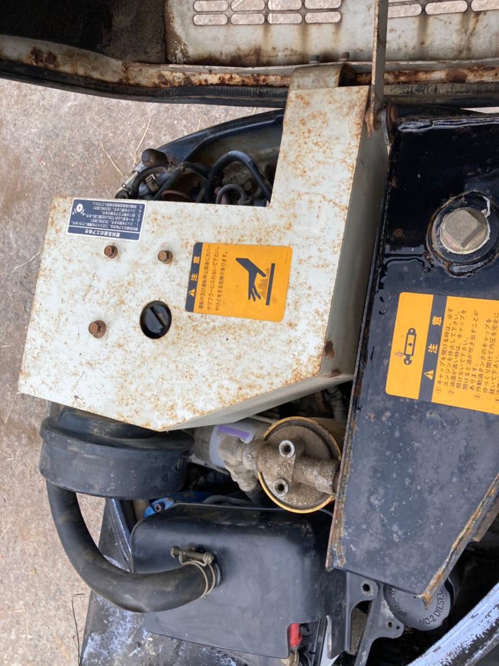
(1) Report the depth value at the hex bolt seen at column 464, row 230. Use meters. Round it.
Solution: 0.92
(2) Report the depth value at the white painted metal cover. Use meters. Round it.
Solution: 0.98
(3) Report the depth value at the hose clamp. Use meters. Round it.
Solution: 1.04
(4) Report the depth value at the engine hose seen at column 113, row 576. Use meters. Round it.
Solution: 1.02
